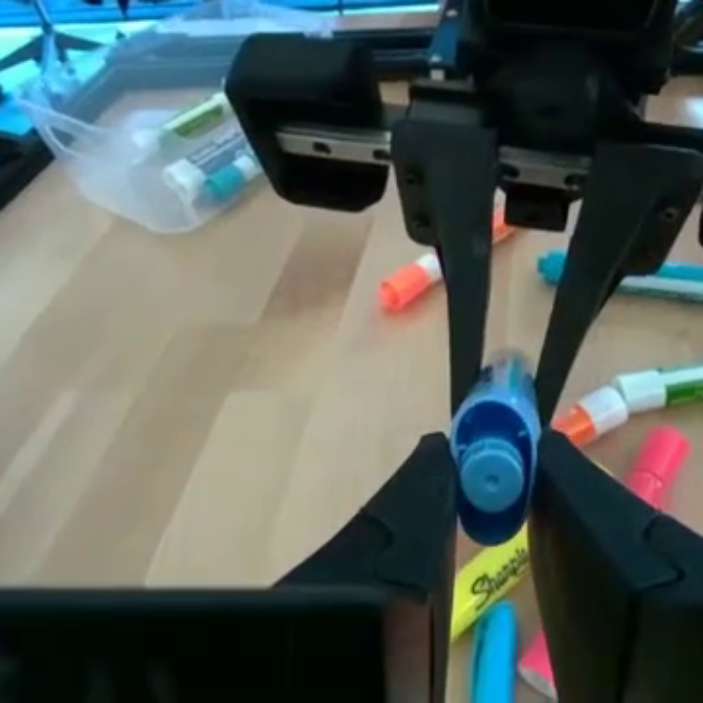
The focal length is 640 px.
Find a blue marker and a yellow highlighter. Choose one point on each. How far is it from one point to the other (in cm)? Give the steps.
Blue marker: at (495, 432), depth ≈ 9.8 cm
Yellow highlighter: at (491, 575), depth ≈ 23.4 cm
Difference across the image ≈ 7.0 cm
Depth difference = 23.4 − 9.8 = 13.6 cm
Total distance = √(difference across the image² + depth difference²) = √(7.0² + 13.6²) = 15.3 cm
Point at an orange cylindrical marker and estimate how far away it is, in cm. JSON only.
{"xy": [416, 276], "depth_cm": 35.1}
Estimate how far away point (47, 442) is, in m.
0.313
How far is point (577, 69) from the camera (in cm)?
17.6
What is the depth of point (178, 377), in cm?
33.5
